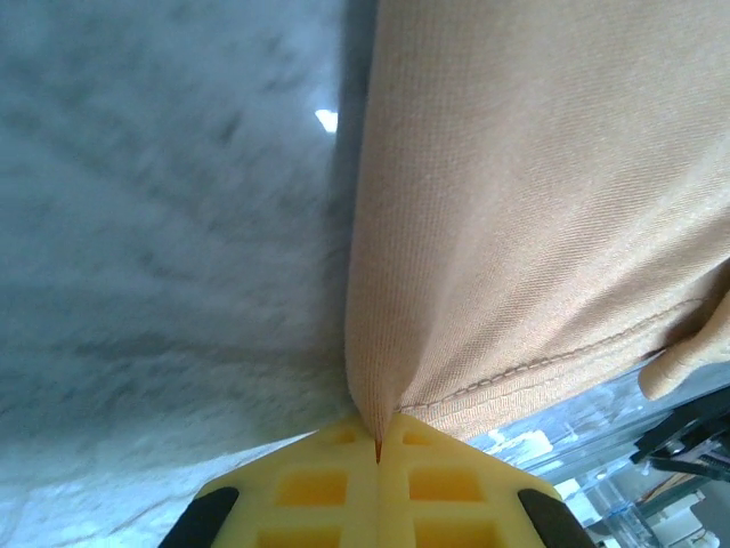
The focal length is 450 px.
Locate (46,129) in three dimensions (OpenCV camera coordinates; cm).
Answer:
(-2.7, -1.2, 3.6)

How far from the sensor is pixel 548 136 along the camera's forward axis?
0.198ft

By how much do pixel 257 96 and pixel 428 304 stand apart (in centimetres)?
4.1

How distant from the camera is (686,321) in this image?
0.457ft

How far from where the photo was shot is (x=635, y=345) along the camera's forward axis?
0.134m

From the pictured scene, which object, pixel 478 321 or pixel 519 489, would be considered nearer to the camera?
pixel 519 489

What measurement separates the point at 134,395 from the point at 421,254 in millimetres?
46

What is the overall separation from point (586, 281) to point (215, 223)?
0.077 m

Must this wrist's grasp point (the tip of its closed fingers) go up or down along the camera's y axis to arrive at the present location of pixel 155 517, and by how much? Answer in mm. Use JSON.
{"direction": "down", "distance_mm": 17}

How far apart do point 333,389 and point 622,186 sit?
0.206 feet

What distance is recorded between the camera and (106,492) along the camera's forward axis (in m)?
0.080

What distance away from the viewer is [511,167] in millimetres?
61

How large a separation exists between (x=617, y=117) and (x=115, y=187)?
0.064 m

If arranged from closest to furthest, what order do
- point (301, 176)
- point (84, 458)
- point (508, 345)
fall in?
point (301, 176) → point (84, 458) → point (508, 345)

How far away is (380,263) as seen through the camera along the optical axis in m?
0.062

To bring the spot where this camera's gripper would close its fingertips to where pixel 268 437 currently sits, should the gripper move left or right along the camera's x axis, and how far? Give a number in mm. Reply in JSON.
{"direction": "left", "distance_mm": 22}

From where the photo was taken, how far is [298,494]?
7.0cm

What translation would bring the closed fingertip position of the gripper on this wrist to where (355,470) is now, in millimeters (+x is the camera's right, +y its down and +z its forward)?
(-4, -5, -25)

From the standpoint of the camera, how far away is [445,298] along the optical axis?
0.240 feet

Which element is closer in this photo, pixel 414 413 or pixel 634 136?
pixel 634 136

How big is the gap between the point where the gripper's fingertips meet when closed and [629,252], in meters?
0.066

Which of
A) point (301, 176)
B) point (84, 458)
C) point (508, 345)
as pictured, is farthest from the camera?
point (508, 345)

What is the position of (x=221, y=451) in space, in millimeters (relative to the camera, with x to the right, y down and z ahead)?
(-29, 34, 86)

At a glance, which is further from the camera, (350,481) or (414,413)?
(414,413)

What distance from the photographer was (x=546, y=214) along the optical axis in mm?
73

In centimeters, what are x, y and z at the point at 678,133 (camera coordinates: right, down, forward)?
(4.9, -2.2, 7.0)

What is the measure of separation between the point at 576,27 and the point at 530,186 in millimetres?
23
